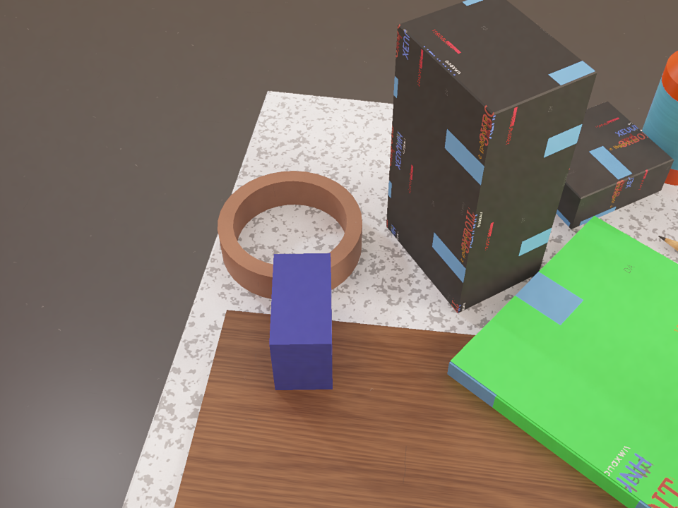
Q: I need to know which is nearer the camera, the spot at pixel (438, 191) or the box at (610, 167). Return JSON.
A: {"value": "spot at pixel (438, 191)"}
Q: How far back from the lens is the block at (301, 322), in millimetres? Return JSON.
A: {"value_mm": 461}
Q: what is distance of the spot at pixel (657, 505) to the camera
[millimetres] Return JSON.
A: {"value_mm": 427}
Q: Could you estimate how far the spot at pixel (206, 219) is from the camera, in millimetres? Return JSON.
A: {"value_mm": 1516}
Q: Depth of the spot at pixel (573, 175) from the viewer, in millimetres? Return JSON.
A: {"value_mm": 561}
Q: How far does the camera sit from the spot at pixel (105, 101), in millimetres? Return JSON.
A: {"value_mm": 1735}
